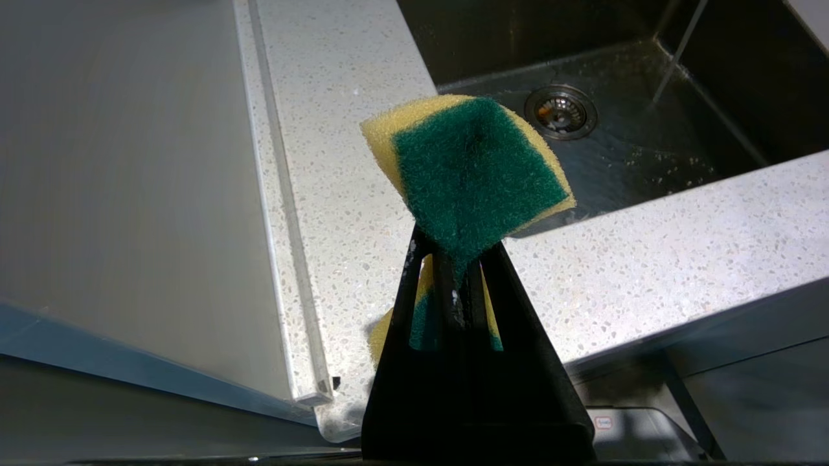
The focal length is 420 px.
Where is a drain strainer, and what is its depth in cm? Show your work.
Pixel: (559, 110)
Endpoints: (524, 112), (596, 112)
Size in the image = 596 − 524 = 72 px
Actual size ≈ 11.9 cm
Distance = focal length × actual size / size in the image = 420 × 11.9 / 72 = 69.4 cm
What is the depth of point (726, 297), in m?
0.270
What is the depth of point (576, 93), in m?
0.710
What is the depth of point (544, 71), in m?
0.725
